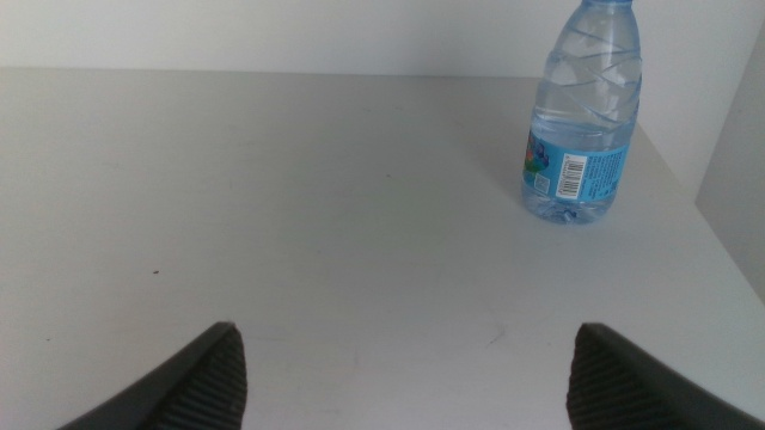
**Sideways adjustment for the bottle @ [588, 90]? Use metres. Digits only. Count right as positive.**
0.117

**Which direction along the image's vertical axis must the gripper shift to point at the bottle @ [588, 90]?**
up

**How far must the jaws travel forward to reach the level of the bottle @ [588, 90]? Use metres. Digits only.**
0.235

